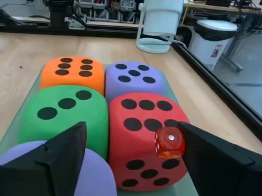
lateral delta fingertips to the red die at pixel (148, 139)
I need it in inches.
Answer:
0.7 inches to the right
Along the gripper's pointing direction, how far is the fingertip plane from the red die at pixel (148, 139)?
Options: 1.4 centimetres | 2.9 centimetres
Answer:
2.9 centimetres
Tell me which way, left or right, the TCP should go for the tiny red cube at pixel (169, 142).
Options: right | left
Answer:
right
